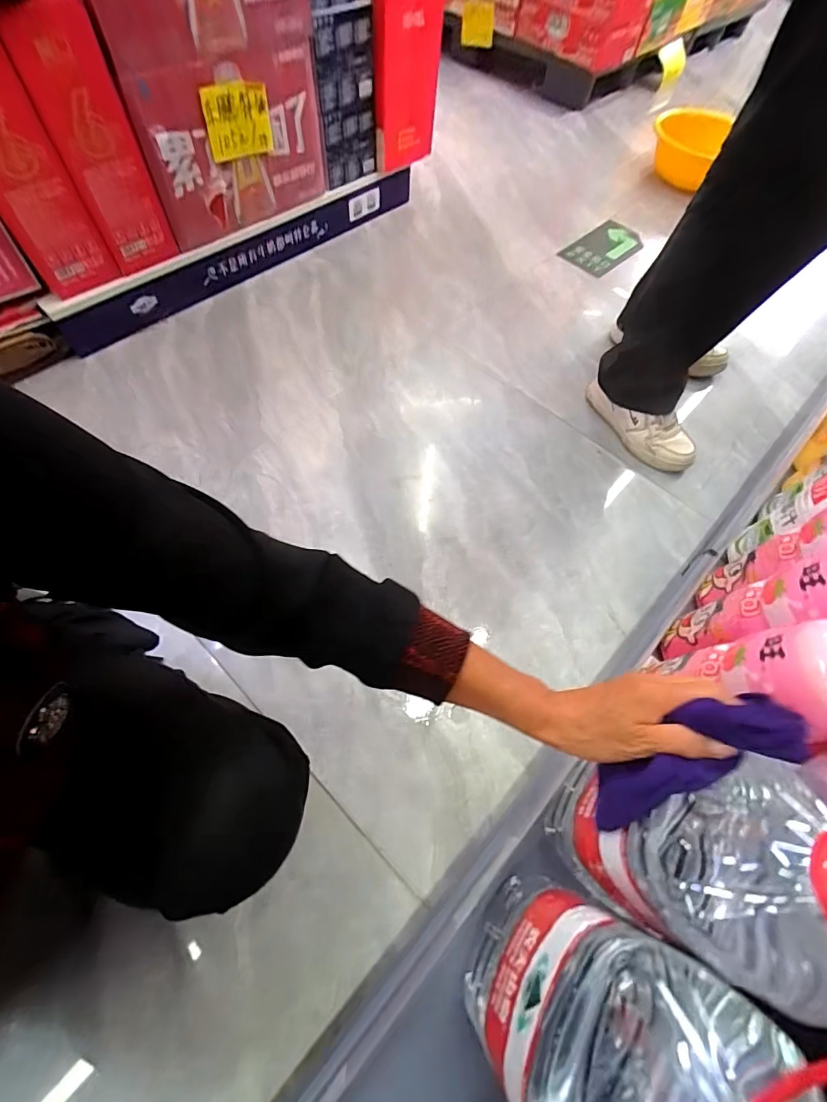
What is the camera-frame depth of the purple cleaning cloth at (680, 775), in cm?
31.1
